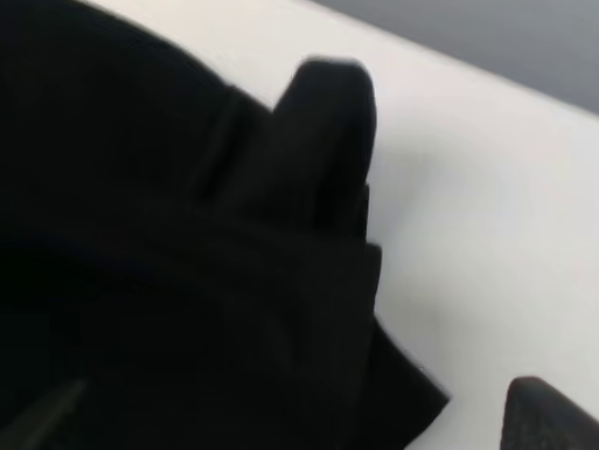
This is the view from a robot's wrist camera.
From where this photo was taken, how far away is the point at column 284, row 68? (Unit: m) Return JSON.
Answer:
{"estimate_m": 0.258}
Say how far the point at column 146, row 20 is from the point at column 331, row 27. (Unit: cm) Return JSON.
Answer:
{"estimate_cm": 6.8}
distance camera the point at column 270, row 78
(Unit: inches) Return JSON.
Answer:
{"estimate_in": 10.1}
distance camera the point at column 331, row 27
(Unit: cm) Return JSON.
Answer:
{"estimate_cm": 26.6}
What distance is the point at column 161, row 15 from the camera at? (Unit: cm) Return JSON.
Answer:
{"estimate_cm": 24.8}
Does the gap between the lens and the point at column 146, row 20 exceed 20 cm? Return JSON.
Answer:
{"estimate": true}
